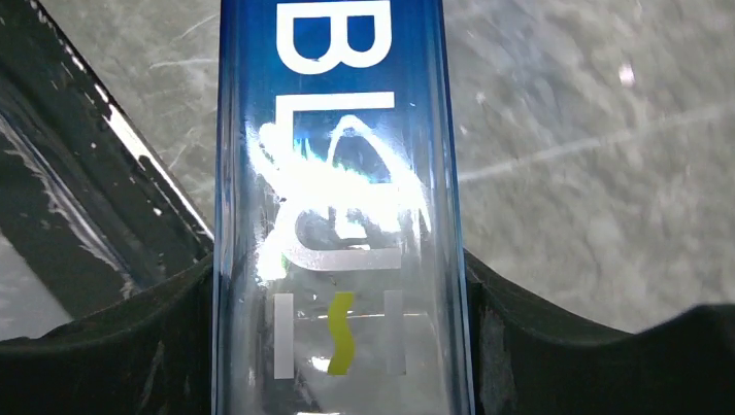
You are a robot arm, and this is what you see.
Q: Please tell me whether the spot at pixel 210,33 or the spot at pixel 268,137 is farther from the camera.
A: The spot at pixel 210,33 is further.
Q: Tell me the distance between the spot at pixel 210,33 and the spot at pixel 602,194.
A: About 22.0 cm apart.
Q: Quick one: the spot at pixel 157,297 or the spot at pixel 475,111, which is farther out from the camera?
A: I'd go with the spot at pixel 475,111.
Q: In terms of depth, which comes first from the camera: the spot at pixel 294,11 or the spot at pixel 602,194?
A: The spot at pixel 294,11 is closer to the camera.
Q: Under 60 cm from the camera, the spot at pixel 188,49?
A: yep
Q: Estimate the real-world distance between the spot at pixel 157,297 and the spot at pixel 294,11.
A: Approximately 7.5 cm.
